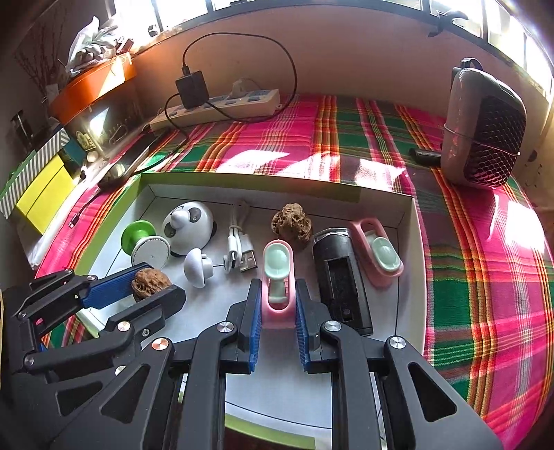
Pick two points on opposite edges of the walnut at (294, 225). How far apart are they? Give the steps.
Real span ≈ 2.1 cm
Endpoints: (281, 239), (305, 215)
Span in pixels = √((305 − 281)² + (239 − 215)²) = 34 px
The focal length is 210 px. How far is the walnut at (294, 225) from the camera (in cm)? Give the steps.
Depth = focal length × real span ÷ span in pixels = 210 × 2.1 ÷ 34 = 13.0 cm
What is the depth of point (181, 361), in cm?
6.2
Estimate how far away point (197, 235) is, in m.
0.147
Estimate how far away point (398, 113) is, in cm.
28.0
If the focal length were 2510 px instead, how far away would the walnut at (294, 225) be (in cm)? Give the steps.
Depth = focal length × real span ÷ span in pixels = 2510 × 2.1 ÷ 34 = 155.0 cm
